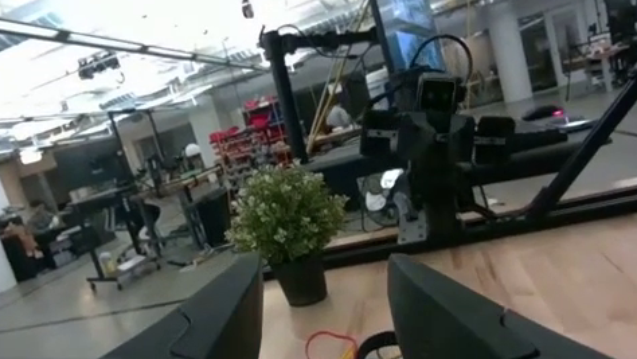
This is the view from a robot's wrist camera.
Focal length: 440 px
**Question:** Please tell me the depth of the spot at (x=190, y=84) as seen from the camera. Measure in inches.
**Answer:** 179.6 in

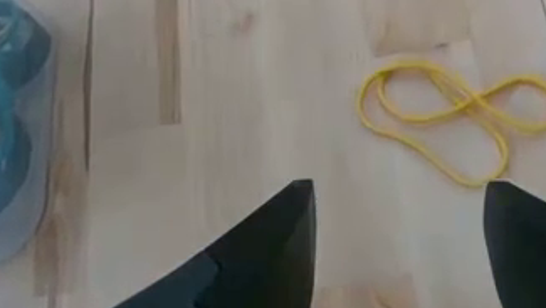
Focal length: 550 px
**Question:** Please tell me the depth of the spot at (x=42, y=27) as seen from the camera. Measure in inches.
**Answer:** 11.0 in

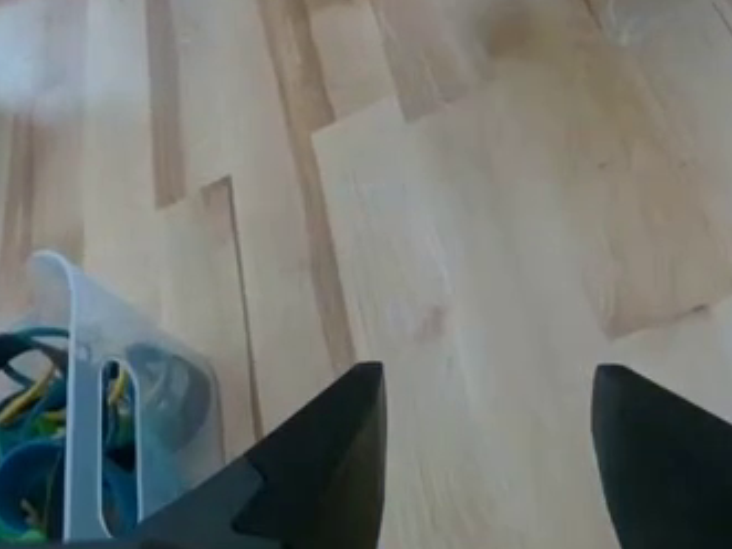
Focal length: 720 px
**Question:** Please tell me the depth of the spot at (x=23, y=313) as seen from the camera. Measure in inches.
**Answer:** 14.5 in

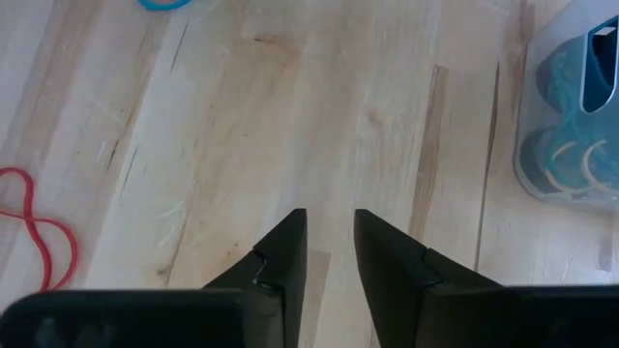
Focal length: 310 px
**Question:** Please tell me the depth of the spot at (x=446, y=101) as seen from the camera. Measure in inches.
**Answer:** 8.1 in

